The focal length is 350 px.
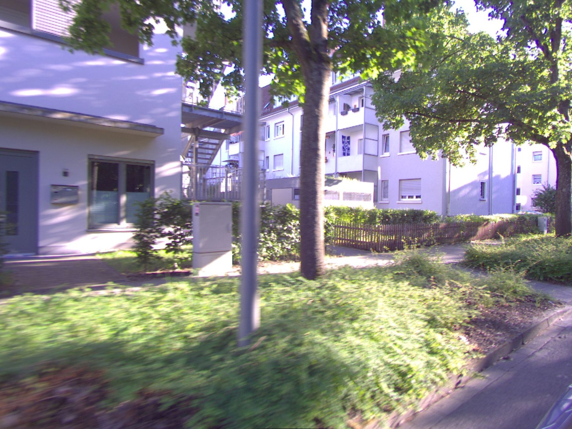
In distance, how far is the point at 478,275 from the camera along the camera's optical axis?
25.3 ft

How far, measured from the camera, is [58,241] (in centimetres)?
915

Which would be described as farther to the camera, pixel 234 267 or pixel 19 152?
pixel 19 152

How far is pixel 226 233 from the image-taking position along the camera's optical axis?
7.47 m

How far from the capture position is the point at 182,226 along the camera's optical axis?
295 inches

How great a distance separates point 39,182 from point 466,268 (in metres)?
10.6

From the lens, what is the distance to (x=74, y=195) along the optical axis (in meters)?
9.23

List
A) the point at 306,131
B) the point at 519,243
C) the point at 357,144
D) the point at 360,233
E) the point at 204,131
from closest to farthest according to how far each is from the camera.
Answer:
the point at 306,131
the point at 519,243
the point at 360,233
the point at 204,131
the point at 357,144

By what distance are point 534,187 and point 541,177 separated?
1.29 metres

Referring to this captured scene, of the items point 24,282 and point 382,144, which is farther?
point 382,144

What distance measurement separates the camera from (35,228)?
8.94 meters

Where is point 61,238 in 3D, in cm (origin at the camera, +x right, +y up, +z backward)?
(-570, -58, -919)

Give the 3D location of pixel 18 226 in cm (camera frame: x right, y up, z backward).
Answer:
(-646, -29, -875)

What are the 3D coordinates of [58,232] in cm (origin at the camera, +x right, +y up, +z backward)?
(-574, -44, -914)

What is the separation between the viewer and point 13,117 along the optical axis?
335 inches

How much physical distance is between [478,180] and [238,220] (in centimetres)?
2025

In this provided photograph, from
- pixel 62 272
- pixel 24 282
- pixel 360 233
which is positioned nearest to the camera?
pixel 24 282

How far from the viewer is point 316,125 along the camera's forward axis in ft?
14.3

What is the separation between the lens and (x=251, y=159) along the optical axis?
8.36 feet

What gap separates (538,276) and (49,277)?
9925 millimetres

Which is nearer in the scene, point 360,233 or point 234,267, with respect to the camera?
point 234,267

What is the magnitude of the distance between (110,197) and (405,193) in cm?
1815

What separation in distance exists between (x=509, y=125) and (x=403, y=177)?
11.6m
